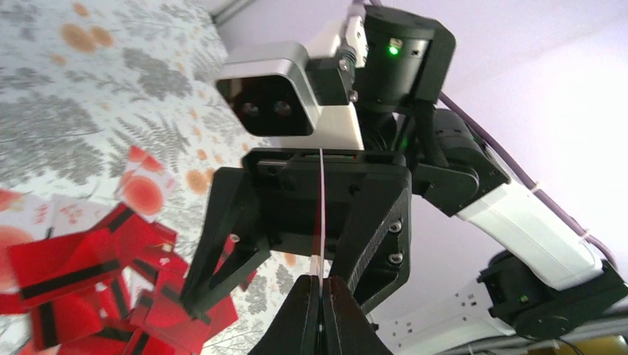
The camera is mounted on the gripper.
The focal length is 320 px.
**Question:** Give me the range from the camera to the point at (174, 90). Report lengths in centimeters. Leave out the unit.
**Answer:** 53.6

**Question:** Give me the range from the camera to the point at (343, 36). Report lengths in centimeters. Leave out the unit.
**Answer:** 15.6

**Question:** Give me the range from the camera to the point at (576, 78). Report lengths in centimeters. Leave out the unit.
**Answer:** 61.1

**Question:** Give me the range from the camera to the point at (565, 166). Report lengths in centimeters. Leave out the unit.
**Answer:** 64.4

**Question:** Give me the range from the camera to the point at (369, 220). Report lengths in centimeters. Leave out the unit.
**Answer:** 14.0

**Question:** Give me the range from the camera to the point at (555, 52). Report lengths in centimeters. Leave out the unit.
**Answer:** 61.4

